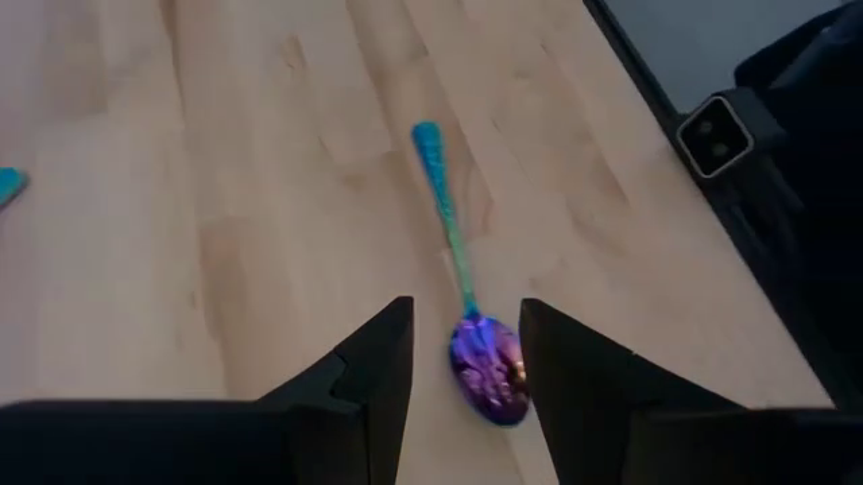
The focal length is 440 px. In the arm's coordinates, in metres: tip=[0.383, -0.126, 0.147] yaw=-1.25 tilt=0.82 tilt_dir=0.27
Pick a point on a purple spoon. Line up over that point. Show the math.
Purple spoon: pixel (487, 361)
Going straight down, the gripper lands at: (438, 402)
Gap right in the picture ≈ 0.025 m
Gap up in the picture ≈ 0.018 m
Picture right, in the arm's axes = (cos(yaw), sin(yaw)) = (cos(-1.25), sin(-1.25)) = (0.315, -0.949)
Picture up, in the arm's axes = (-sin(yaw), cos(yaw)) = (0.949, 0.315)
Move = gap right · picture right + gap up · picture up = 0.025 · (0.315, -0.949) + 0.018 · (0.949, 0.315) = (0.025, -0.018) m
Target = tip + move = (0.383, -0.126) + (0.025, -0.018) = (0.408, -0.144) m
Distance to move = √(0.025² + (-0.018)²) = 0.031 m
Lined up already (within 0.02 m)? 0.031 ≥ 0.02, so no
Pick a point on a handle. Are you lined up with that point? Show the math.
Handle: pixel (426, 135)
Going straight down, the gripper lands at: (438, 402)
Gap right in the picture ≈ -0.009 m
Gap up in the picture ≈ 0.177 m
Picture right, in the arm's axes = (cos(yaw), sin(yaw)) = (cos(-1.25), sin(-1.25)) = (0.315, -0.949)
Picture up, in the arm's axes = (-sin(yaw), cos(yaw)) = (0.949, 0.315)
Move = gap right · picture right + gap up · picture up = -0.009 · (0.315, -0.949) + 0.177 · (0.949, 0.315) = (0.165, 0.064) m
Target = tip + move = (0.383, -0.126) + (0.165, 0.064) = (0.548, -0.062) m
Distance to move = √(0.165² + 0.064²) = 0.177 m
Lined up (within 0.02 m)? 0.177 ≥ 0.02, so no
